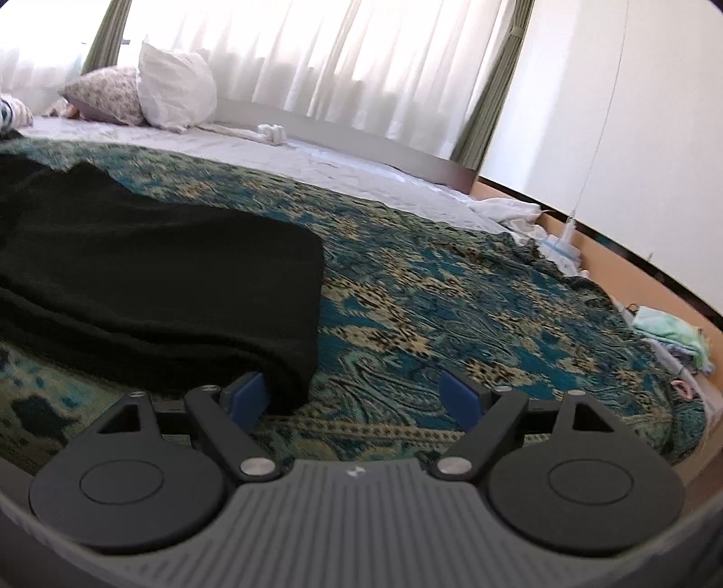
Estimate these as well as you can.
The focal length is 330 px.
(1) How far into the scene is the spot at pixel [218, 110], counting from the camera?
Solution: 56.6 in.
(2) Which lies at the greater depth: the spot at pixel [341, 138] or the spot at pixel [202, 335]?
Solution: The farther one is the spot at pixel [341, 138].
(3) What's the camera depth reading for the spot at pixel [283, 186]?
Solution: It's roughly 23.3 in from the lens.
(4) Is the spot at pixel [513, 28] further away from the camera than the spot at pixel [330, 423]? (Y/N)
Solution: Y.
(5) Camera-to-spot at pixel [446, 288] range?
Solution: That's 14.5 in.
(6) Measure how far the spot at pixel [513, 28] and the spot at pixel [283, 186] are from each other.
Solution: Approximately 68.9 in.
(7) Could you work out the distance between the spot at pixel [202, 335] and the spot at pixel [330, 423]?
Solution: Looks like 2.8 in.
